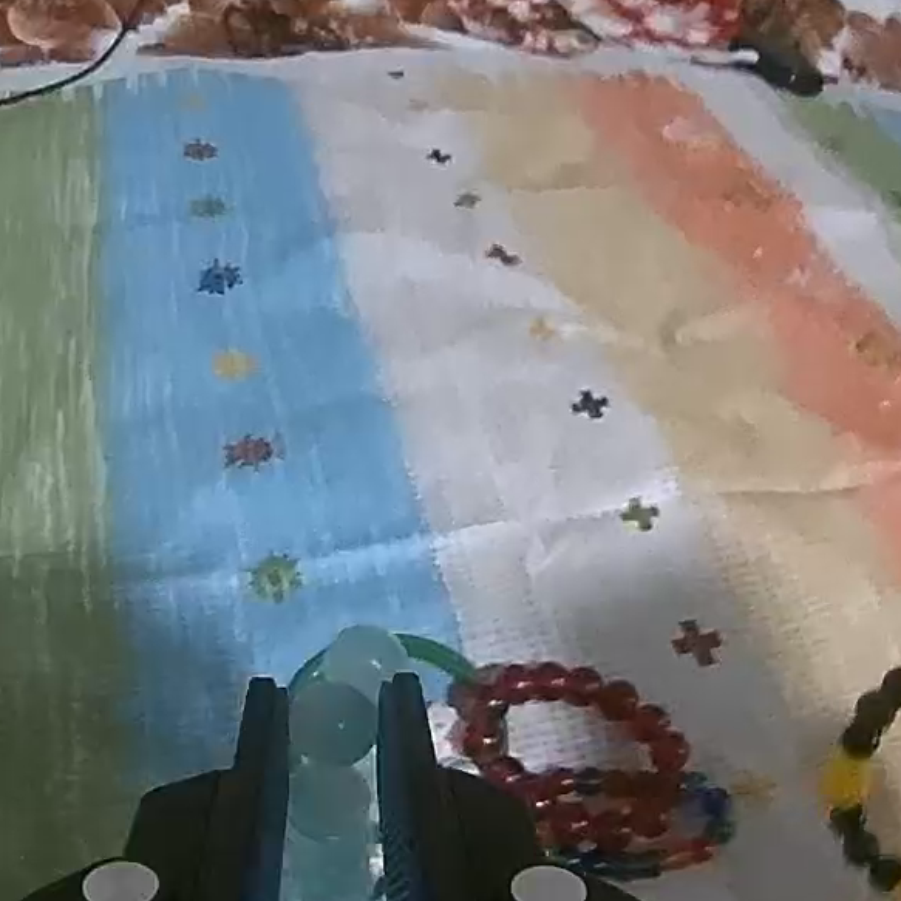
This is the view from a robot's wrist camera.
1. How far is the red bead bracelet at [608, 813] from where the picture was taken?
275 mm
